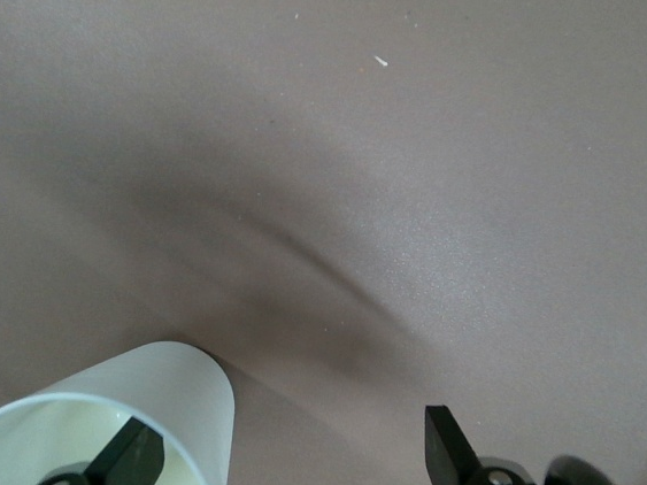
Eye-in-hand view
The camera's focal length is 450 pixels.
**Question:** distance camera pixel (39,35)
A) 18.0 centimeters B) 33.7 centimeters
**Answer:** A)

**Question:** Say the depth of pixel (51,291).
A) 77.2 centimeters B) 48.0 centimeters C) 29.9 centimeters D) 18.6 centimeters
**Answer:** D)

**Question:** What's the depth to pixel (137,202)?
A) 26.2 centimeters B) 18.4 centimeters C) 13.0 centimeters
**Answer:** B)

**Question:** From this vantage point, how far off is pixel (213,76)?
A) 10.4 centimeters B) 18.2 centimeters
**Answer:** B)

